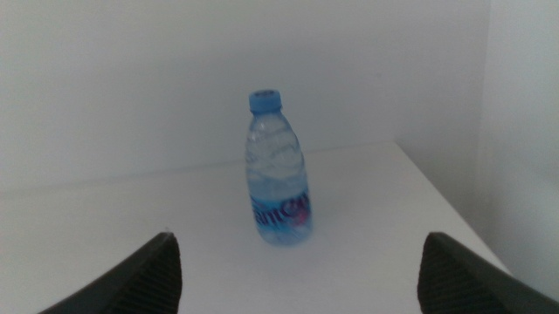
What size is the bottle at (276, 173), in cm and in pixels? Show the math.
Physical size ≈ 16.8 cm
Endpoints: (263, 90), (287, 244)
Size in the image = √((287 - 263)² + (244 - 90)²) = 156 px
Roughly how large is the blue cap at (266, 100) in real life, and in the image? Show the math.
Physical size ≈ 2.9 cm
Endpoints: (250, 103), (279, 99)
Size in the image = √((279 - 250)² + (103 - 99)²) = 29 px
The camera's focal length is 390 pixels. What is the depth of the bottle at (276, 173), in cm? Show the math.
Distance = focal length × physical size / size in the image = 390 × 16.8 / 156 = 42.0 cm
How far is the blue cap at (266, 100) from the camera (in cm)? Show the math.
Distance = focal length × physical size / size in the image = 390 × 2.9 / 29 = 39.0 cm
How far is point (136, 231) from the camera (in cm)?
49.4
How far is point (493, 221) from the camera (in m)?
0.656
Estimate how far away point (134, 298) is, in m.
0.086
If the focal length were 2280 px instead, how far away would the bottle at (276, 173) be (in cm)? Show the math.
Distance = focal length × physical size / size in the image = 2280 × 16.8 / 156 = 245.5 cm
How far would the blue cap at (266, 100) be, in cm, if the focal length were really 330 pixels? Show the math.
Distance = focal length × physical size / size in the image = 330 × 2.9 / 29 = 33.0 cm
